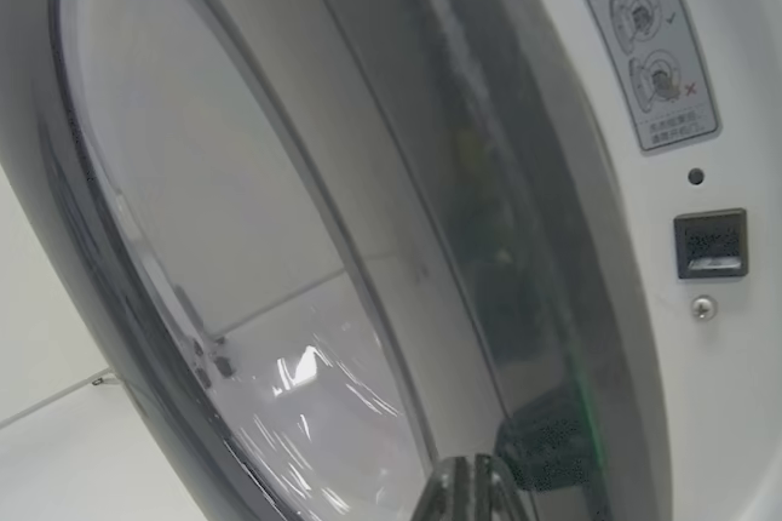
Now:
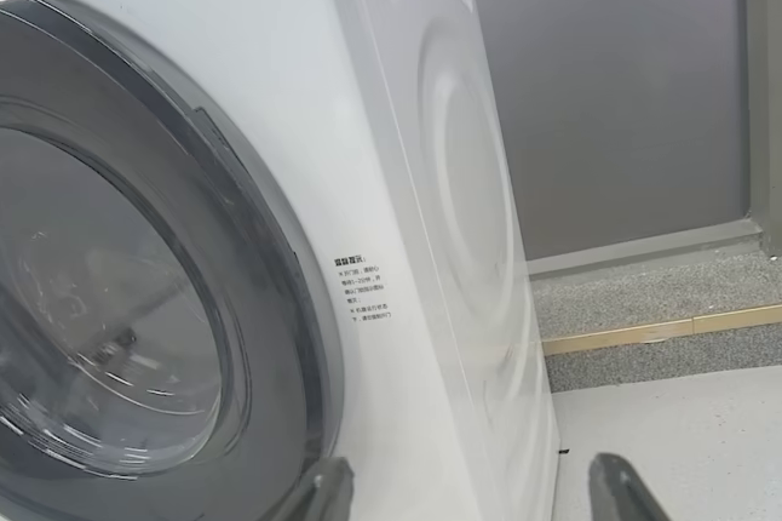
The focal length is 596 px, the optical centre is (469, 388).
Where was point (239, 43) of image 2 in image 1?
out of view
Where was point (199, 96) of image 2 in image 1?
out of view
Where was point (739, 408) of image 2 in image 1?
out of view
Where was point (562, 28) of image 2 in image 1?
out of view
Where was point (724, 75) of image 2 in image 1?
out of view
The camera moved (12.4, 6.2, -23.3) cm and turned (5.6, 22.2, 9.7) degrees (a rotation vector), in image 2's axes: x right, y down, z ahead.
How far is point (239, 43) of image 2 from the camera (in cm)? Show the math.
Same point in image 1: out of view, so can't triangulate
Depth ≈ 35.1 cm
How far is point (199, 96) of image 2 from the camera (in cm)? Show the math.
Same point in image 1: out of view, so can't triangulate
Depth ≈ 36.2 cm
